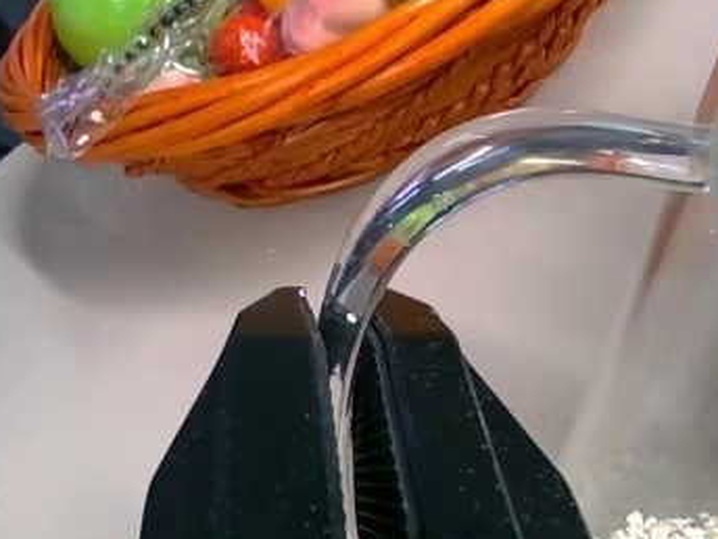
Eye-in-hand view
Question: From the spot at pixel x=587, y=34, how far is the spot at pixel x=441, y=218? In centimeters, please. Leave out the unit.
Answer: 24.5

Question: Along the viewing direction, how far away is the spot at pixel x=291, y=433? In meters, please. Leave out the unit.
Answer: 0.068

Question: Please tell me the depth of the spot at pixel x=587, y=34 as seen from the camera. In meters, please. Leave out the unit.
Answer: 0.301

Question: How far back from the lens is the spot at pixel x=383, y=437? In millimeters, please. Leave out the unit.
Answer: 71

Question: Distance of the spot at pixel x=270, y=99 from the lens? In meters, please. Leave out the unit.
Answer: 0.220

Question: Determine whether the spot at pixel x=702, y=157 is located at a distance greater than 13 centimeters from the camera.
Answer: no

